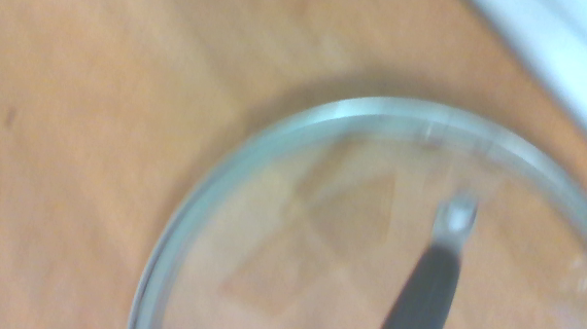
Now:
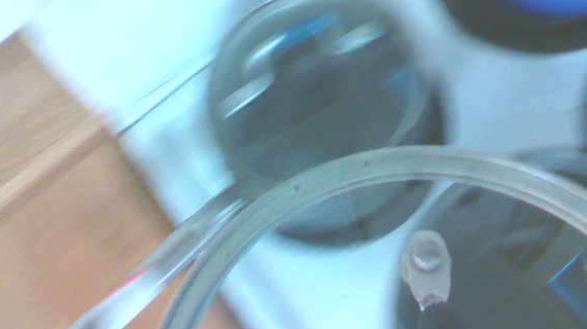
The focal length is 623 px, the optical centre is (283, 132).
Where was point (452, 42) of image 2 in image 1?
out of view
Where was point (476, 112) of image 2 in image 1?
out of view
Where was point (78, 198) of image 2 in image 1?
out of view
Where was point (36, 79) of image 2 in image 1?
out of view
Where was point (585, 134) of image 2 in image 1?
out of view
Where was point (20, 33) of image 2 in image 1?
out of view
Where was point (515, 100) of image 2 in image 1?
out of view
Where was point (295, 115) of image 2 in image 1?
out of view
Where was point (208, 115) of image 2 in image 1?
out of view
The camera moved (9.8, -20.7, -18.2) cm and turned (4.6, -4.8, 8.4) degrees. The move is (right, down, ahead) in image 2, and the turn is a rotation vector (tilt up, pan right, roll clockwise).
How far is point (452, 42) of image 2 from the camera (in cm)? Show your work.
In image 1: out of view, so can't triangulate
Depth by eye ≈ 51.8 cm
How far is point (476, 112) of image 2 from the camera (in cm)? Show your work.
In image 1: out of view, so can't triangulate
Depth by eye ≈ 48.9 cm
